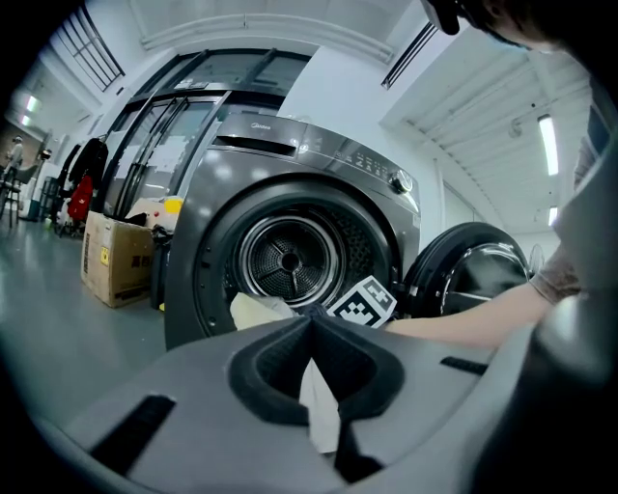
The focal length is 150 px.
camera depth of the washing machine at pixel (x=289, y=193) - 28.4 cm
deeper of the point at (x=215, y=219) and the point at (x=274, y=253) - the point at (x=274, y=253)
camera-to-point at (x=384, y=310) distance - 17.8 cm
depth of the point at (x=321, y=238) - 77.7 cm
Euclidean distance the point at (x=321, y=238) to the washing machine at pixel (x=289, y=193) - 50.9 cm
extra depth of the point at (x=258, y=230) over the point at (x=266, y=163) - 44.1 cm
